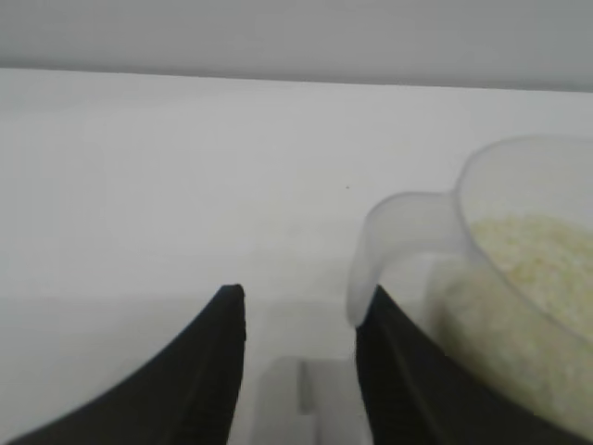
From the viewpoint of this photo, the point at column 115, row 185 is 8.3 in away.
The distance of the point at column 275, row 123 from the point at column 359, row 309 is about 5.2 in.
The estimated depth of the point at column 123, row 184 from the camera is 8.4 in.
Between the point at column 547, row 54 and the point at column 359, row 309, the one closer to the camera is the point at column 359, row 309.
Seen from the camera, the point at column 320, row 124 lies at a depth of 10.7 in.
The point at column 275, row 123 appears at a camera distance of 10.6 in.
